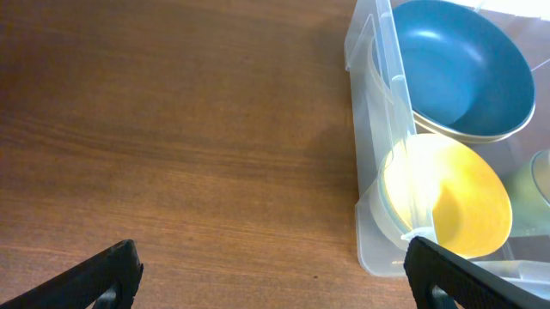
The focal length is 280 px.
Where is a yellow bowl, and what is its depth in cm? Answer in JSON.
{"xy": [457, 187], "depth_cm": 29.5}
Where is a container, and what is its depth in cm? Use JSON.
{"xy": [504, 157], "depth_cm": 37.4}
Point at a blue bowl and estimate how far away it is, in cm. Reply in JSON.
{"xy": [470, 84], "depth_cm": 38.2}
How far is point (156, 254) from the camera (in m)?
0.262
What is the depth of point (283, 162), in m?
0.327
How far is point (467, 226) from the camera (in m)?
0.275
